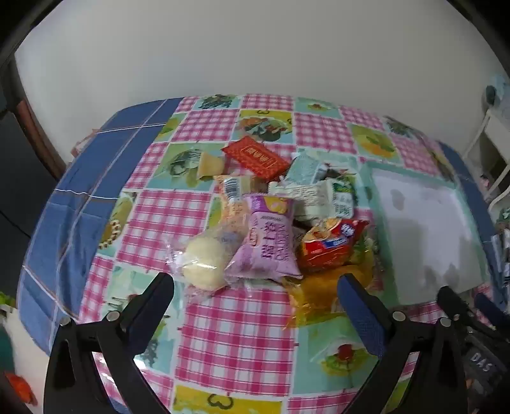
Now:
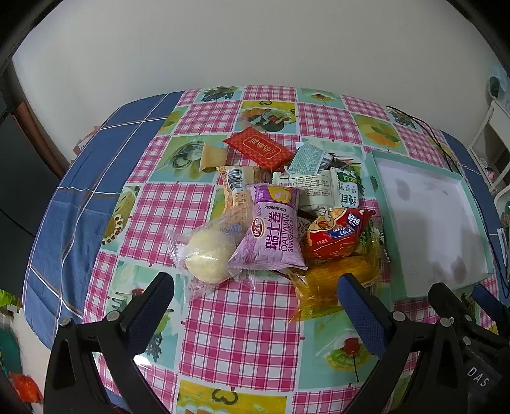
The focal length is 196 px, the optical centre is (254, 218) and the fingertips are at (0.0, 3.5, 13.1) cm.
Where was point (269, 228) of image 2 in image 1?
[265, 238]
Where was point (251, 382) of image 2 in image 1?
[247, 387]
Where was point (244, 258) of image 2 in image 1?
[240, 267]
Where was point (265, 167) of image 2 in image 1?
[261, 177]
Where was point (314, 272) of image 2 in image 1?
[309, 280]
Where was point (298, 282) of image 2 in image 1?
[293, 290]
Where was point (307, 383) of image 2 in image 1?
[301, 388]
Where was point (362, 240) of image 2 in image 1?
[356, 250]
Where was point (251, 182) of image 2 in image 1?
[248, 192]
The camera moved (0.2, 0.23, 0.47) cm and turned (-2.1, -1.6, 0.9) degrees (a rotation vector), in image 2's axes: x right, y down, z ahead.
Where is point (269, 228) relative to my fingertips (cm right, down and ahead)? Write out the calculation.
Match in image 1: (265, 238)
Lens distortion: small
Corrected for the turn = (265, 238) rotated by (2.1, 1.6, -0.9) degrees = (271, 231)
Shift in y = 231 - 228 = 3 px, too small to triangulate
Depth ≈ 16.4 cm
Right of the camera = (x - centre x) * depth / focal length = (269 - 254) * 16.4 / 196 = 1.3 cm
Down from the camera = (y - centre y) * depth / focal length = (228 - 218) * 16.4 / 196 = 0.8 cm
From the fingertips = (right, down, depth) - fingertips = (1.3, 0.8, 16.4) - (0.0, 3.5, 13.1) = (1.3, -2.7, 3.3) cm
Would closing now pinch that exact spot? no
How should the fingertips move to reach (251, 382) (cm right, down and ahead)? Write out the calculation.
Match in image 1: (247, 387)
Lens distortion: too large to triangulate
Depth ≈ 14.7 cm
Right of the camera ≈ -0.2 cm
Down from the camera ≈ 16.5 cm
From the fingertips = (right, down, depth) - fingertips = (-0.2, 16.5, 14.7) - (0.0, 3.5, 13.1) = (-0.2, 13.0, 1.6) cm
Would closing now pinch that exact spot? no
